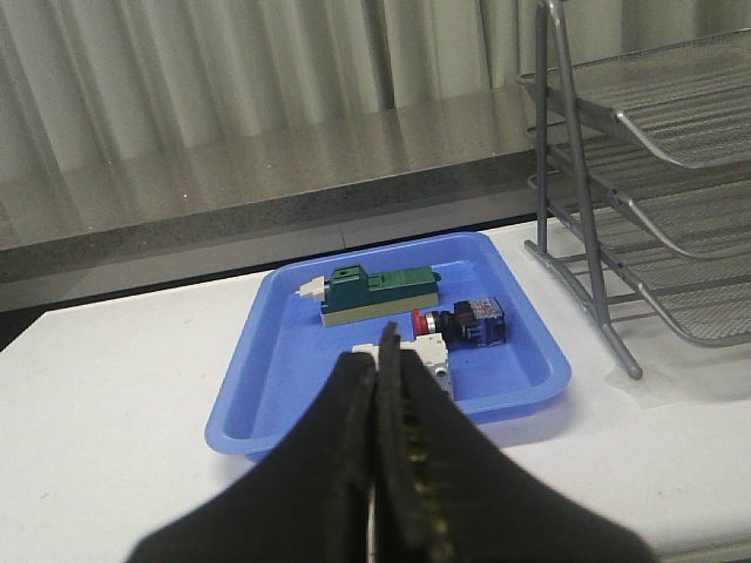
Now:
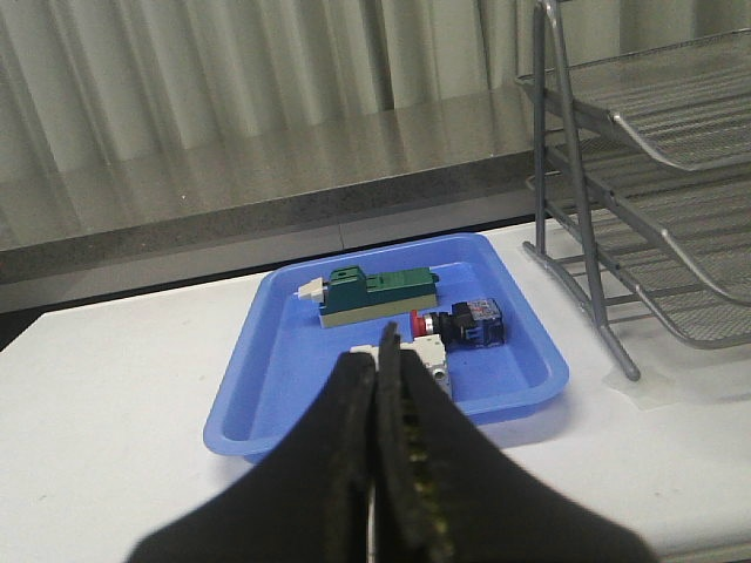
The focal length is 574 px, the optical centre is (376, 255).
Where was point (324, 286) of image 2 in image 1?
[326, 285]
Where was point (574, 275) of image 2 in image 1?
[576, 273]
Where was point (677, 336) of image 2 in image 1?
[680, 334]
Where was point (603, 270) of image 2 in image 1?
[606, 269]
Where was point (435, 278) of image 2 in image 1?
[437, 277]
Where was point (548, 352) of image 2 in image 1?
[550, 351]
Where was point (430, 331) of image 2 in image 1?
[431, 330]
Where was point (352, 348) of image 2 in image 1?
[353, 348]
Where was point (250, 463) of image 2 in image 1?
[252, 462]
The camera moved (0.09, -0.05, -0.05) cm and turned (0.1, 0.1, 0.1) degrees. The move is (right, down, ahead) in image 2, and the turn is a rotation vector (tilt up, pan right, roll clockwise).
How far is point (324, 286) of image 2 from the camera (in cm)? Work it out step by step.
In image 1: (326, 285)
Lens distortion: small
With the camera's turn undone = (326, 285) rotated by (-0.1, -0.1, -0.1) degrees = (325, 286)
Disparity in x = 325 − 324 = 1 px, too small to triangulate
Depth by eye ≈ 58.0 cm
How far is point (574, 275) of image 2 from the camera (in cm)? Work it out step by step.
In image 1: (576, 273)
Lens distortion: small
With the camera's turn undone = (576, 273) rotated by (-0.1, -0.1, -0.1) degrees = (575, 274)
Disparity in x = 575 − 574 = 1 px, too small to triangulate
Depth by eye ≈ 57.8 cm
